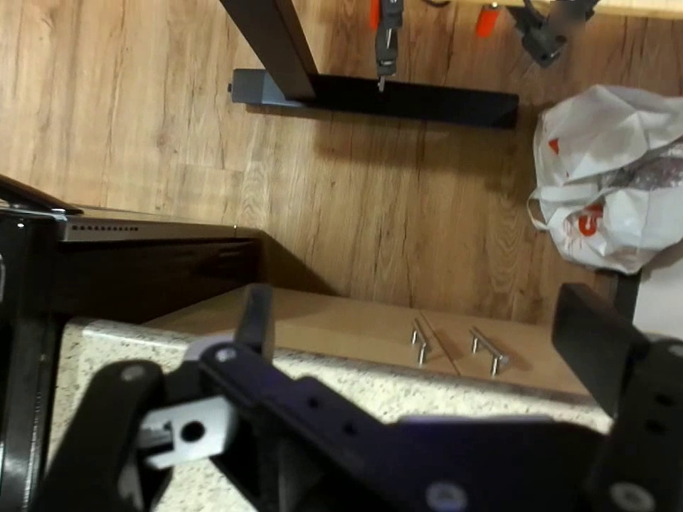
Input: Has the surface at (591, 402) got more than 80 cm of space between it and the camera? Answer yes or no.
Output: no
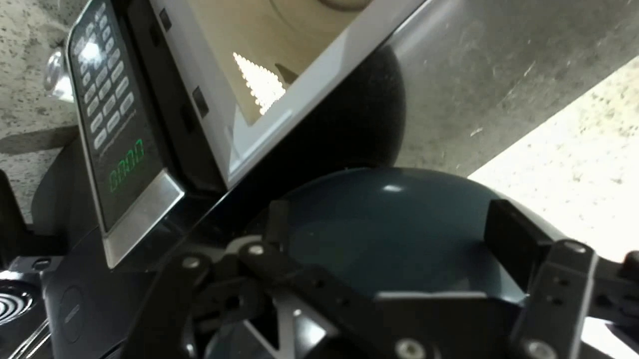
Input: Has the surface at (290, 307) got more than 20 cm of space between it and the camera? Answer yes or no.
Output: no
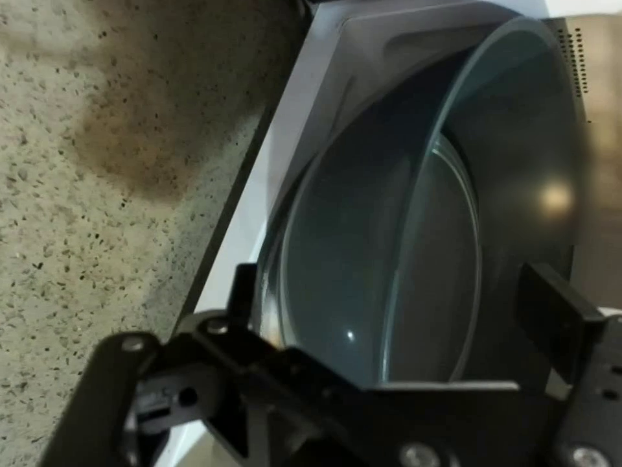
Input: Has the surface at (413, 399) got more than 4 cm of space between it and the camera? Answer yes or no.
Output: yes
